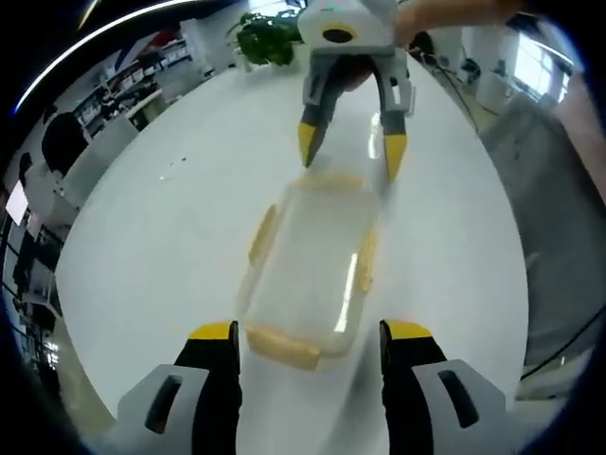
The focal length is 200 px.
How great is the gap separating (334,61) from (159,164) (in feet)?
1.359

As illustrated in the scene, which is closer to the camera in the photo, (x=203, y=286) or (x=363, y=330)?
(x=363, y=330)

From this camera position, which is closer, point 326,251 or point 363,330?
point 363,330

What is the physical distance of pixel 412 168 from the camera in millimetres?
239

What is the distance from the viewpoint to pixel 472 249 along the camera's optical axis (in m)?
0.167

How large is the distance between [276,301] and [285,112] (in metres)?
0.359

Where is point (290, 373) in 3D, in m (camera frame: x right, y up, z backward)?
(-0.015, -0.120, -0.134)

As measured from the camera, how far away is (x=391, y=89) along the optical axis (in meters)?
0.140

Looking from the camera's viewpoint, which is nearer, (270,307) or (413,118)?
(270,307)

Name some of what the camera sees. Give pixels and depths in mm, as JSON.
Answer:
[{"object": "white round table", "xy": [161, 246], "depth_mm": 219}]

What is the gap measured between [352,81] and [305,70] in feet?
1.812

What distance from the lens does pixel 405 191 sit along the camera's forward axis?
0.719 ft

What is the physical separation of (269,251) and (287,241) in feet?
0.069

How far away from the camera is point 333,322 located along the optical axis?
154mm

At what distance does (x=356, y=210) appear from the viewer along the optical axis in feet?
0.691

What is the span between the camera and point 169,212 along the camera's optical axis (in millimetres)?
251

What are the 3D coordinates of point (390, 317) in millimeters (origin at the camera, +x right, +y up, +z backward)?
(70, -76, -149)

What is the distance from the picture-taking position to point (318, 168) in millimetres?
254
